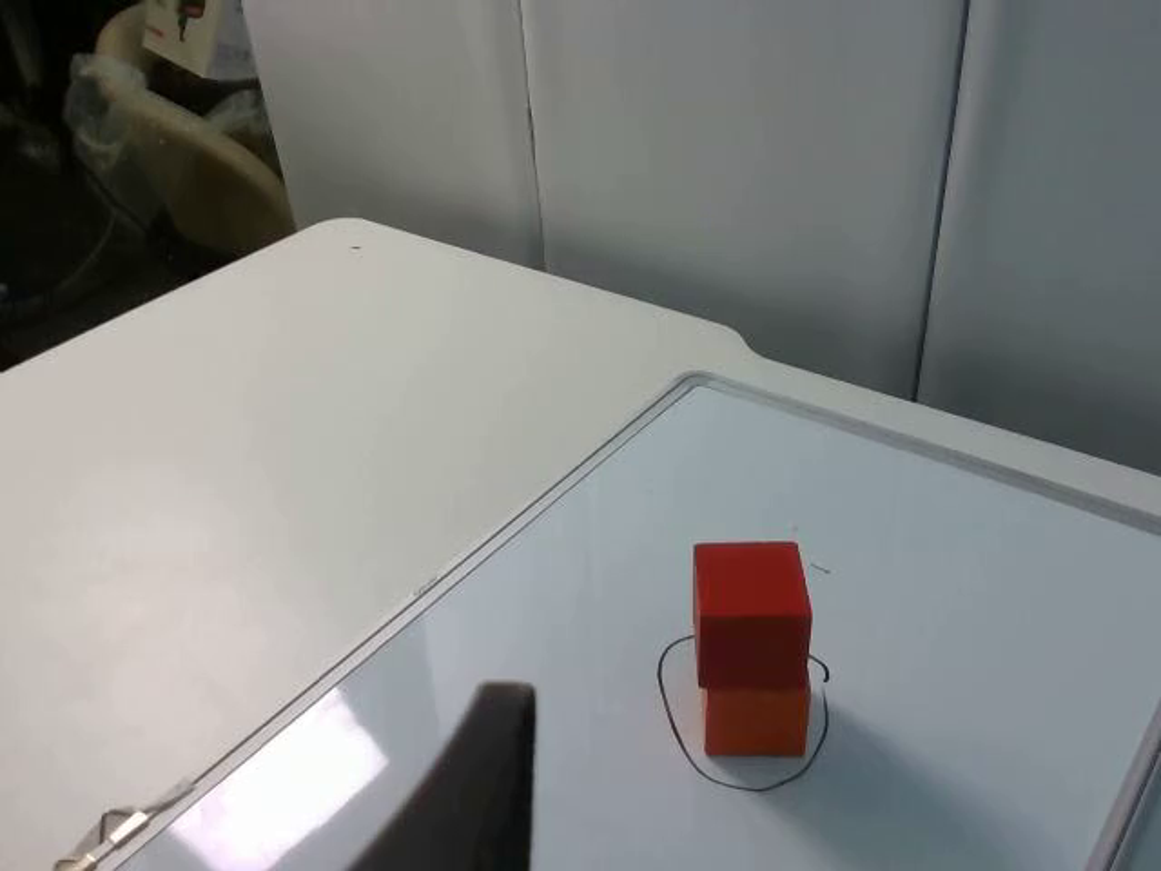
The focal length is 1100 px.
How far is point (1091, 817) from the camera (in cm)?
51.8
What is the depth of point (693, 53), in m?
0.863
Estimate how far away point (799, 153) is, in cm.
84.7
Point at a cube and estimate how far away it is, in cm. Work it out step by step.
Pixel: (751, 603)
Endpoints: (752, 543), (752, 688)
Apparent span = 688 − 543 = 145 px
True span ≈ 6.8 cm
Distance = focal length × true span ÷ apparent span = 1100 × 6.8 ÷ 145 = 51.6 cm
